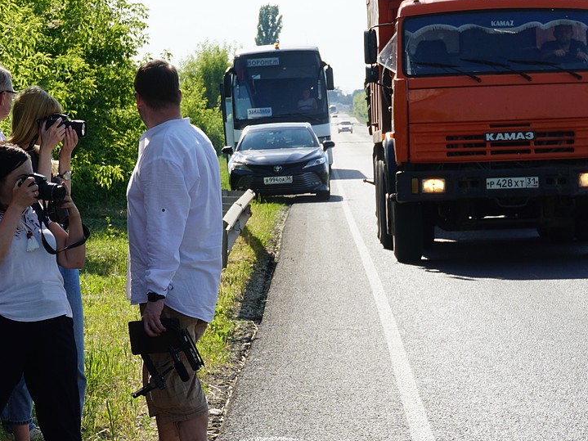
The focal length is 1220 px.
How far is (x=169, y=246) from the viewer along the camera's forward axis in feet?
17.4

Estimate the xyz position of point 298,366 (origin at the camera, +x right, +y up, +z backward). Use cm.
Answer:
(3, -102, -857)

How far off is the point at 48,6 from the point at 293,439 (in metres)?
17.1

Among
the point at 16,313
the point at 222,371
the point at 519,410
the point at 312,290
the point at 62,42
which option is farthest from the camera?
the point at 62,42

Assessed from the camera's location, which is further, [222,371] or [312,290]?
[312,290]

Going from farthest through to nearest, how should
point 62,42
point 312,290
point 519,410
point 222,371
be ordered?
point 62,42 > point 312,290 > point 222,371 > point 519,410

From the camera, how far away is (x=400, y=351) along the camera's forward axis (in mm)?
8935

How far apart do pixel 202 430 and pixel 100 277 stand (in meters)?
8.65

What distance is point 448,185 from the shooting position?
13829 mm

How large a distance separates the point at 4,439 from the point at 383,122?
9.68m

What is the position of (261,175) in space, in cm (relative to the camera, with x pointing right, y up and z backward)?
(-70, 96, -2648)

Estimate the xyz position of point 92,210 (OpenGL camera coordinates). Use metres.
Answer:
(-4.02, 0.19, -24.85)

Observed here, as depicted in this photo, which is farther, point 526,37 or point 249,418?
point 526,37

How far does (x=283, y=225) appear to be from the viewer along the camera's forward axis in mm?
21290

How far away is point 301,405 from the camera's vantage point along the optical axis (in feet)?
24.1

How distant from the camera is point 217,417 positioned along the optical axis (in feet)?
23.8

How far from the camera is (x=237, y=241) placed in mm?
17732

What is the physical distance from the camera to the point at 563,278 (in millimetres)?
12636

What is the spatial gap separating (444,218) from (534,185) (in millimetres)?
1613

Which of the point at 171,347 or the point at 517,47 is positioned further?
the point at 517,47

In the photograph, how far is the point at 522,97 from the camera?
44.8ft

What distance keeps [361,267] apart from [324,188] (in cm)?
1273

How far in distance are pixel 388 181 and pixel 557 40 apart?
255 centimetres
